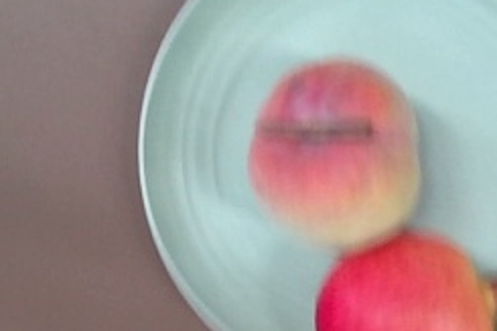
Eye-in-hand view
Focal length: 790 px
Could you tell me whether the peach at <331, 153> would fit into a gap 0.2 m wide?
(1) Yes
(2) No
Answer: 1
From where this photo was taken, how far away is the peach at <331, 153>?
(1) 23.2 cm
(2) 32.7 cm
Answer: 2
